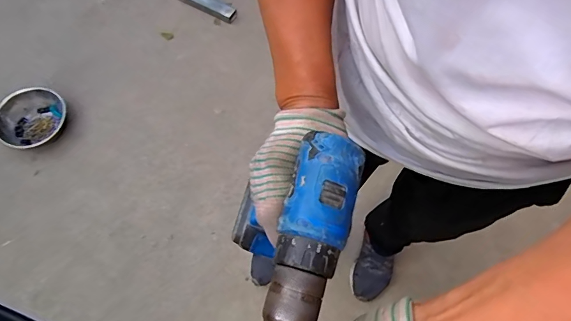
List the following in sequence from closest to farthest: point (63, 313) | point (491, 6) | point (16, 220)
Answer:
1. point (491, 6)
2. point (63, 313)
3. point (16, 220)

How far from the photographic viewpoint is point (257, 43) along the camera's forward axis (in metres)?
1.542

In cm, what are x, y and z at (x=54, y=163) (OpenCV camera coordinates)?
(-79.5, 1.1, 133.0)

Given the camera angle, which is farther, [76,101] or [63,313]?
[76,101]

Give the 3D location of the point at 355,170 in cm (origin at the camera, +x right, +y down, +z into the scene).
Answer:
(5.3, 0.7, 29.5)

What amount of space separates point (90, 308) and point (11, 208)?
0.458m

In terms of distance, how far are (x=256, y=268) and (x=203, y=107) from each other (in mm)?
628

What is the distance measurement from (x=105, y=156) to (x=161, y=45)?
51.1cm

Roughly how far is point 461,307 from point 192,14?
5.309 ft

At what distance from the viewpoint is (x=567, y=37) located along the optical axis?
0.207 metres

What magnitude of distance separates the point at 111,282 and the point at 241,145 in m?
0.587

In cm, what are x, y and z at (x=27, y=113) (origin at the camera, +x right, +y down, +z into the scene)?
(-92.9, -17.0, 139.5)

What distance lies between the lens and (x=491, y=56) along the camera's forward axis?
0.228 m

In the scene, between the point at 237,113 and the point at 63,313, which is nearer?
the point at 63,313

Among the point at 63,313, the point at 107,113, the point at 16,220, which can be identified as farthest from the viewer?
the point at 107,113

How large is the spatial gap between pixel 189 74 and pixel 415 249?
102.8 cm

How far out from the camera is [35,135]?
4.490 ft

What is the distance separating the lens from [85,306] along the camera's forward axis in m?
1.121

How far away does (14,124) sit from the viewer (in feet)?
4.442

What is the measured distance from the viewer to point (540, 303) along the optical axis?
0.214 m

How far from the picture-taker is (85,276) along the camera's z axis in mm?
1173

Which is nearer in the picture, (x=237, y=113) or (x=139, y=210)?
(x=139, y=210)

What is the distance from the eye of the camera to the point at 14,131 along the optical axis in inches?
53.14
